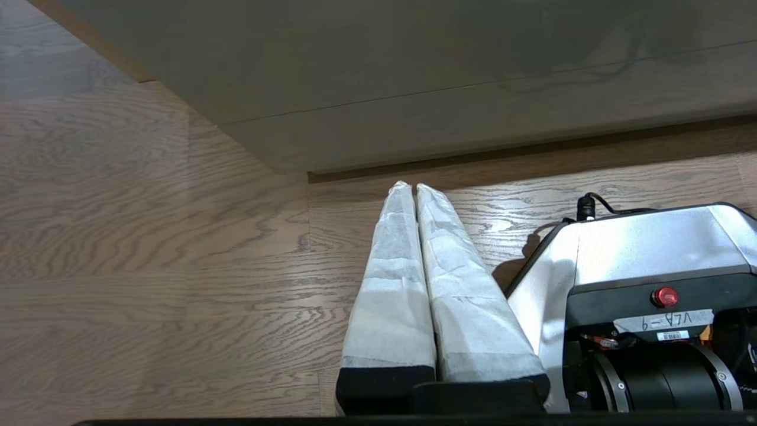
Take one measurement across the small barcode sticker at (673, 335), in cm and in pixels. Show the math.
Real size ≈ 4.3 cm
Edge pixels: (657, 337), (688, 334)
Apparent size = √((688 - 657)² + (337 - 334)²) = 31 px
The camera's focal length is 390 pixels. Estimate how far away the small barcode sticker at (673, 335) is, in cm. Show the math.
Distance = focal length × real size / apparent size = 390 × 4.3 / 31 = 54.1 cm
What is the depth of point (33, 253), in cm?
98.4
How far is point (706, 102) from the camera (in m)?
0.675
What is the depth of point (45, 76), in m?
1.095
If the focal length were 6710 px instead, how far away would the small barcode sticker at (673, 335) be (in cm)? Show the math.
Distance = focal length × real size / apparent size = 6710 × 4.3 / 31 = 930.7 cm
